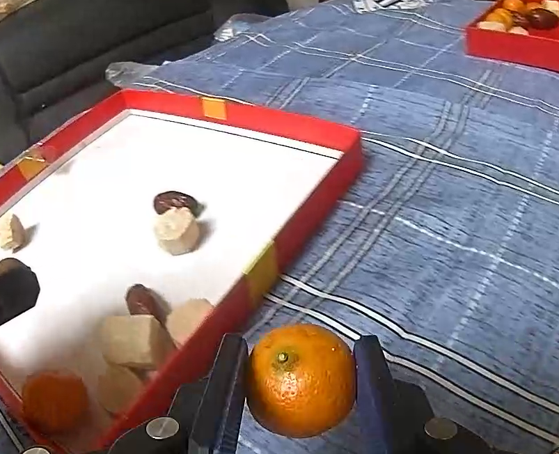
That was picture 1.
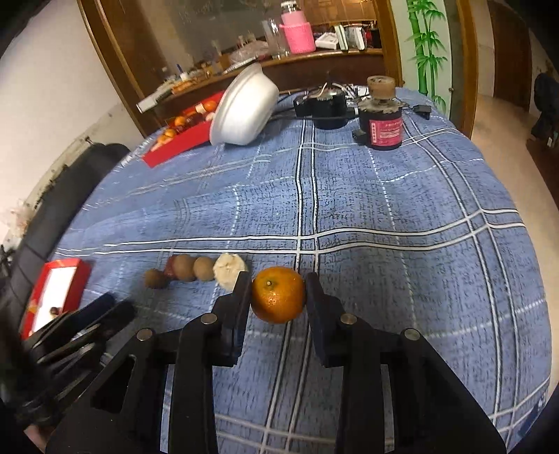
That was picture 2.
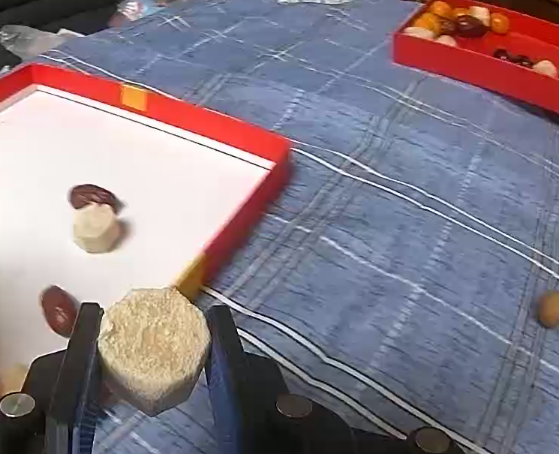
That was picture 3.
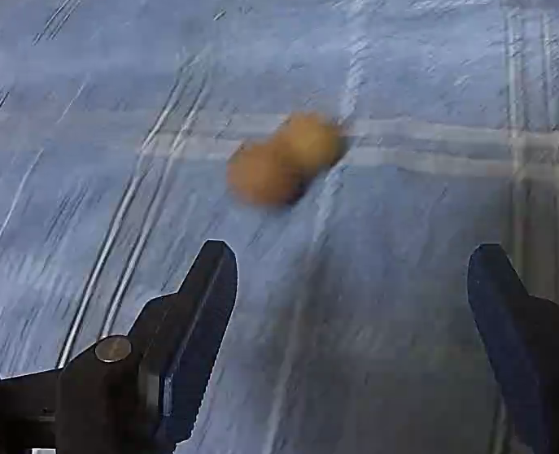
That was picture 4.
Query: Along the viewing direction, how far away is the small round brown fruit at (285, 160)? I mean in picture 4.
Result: roughly 17.1 centimetres
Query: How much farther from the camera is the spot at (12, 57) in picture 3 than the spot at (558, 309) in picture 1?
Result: 73.8 centimetres
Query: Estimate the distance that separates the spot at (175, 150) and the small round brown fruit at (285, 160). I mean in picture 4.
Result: roughly 6.6 centimetres
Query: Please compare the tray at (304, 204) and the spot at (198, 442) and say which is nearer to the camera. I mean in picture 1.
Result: the spot at (198, 442)
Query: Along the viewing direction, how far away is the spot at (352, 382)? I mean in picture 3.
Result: roughly 21.2 centimetres
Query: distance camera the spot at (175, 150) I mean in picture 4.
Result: roughly 21.6 centimetres
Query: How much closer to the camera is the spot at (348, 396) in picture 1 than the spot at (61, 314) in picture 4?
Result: 8.0 centimetres
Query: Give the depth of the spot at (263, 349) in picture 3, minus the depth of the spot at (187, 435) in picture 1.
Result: 14.2 centimetres
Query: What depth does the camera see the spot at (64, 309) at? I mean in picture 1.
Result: roughly 23.4 centimetres
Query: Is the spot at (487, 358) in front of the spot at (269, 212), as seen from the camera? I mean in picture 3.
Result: yes
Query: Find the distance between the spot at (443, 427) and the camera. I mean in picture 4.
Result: roughly 13.0 centimetres
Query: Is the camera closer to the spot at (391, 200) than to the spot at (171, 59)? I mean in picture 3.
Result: yes
